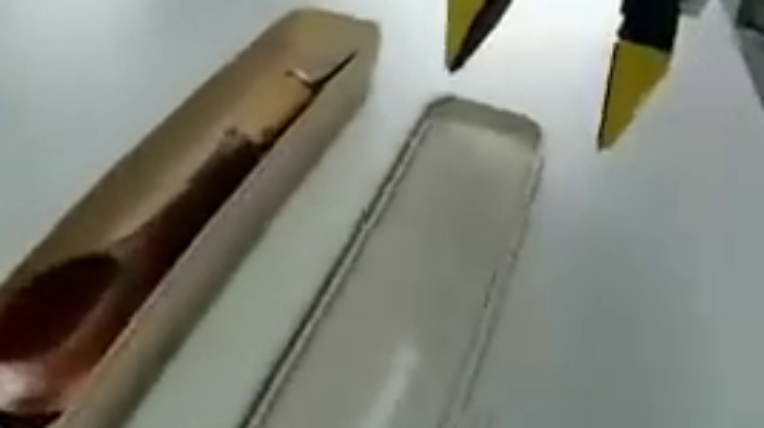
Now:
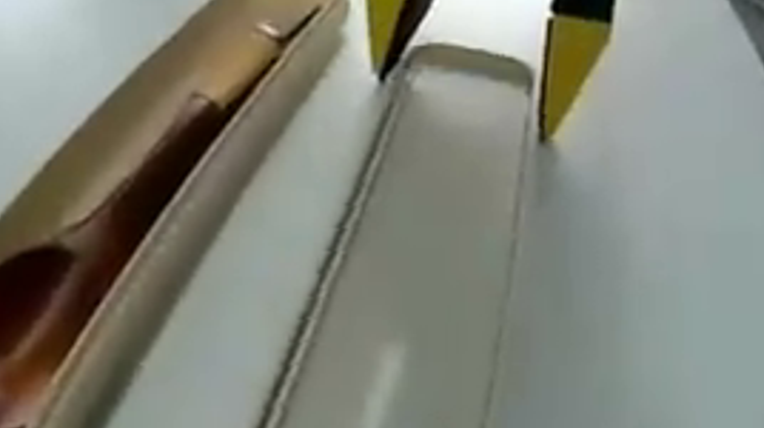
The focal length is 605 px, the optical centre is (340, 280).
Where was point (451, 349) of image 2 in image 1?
[439, 371]
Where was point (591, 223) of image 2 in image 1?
[579, 269]
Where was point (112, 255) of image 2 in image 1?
[151, 267]
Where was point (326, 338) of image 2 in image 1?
[331, 354]
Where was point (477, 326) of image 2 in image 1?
[464, 353]
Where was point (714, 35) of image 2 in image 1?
[724, 93]
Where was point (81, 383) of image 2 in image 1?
[117, 375]
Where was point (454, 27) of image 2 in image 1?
[475, 78]
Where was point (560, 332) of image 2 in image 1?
[538, 364]
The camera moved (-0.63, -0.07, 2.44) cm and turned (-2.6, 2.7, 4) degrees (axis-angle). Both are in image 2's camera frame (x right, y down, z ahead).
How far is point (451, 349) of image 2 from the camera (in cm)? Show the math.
In image 1: (439, 371)
Lens distortion: small
Without the rotation = (439, 371) rotated by (2.6, -2.7, -4) degrees = (415, 337)
Shift in x = 415 − 451 = -36 px
Pixels from centre = 415 − 340 = 75 px
Depth = (focal length × move right − pixels from centre × move ahead) / shift = (605 × (-0.63) − 75 × 2.44) / (-36) = (-381.15 − 183) / (-36) = -564.15 / (-36) = 15.7 cm
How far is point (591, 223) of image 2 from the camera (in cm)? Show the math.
In image 1: (579, 269)
Lens distortion: too large to triangulate
Estimated depth ≈ 18.4 cm
